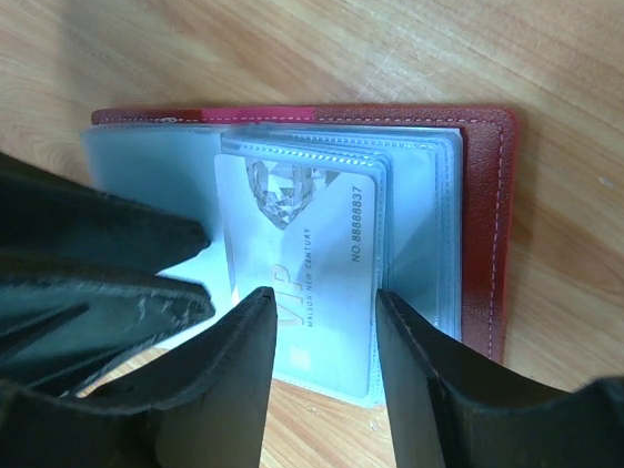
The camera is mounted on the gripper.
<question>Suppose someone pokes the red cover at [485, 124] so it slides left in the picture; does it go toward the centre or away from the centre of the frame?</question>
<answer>toward the centre</answer>
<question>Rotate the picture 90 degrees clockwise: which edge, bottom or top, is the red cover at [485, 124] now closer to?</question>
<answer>bottom</answer>
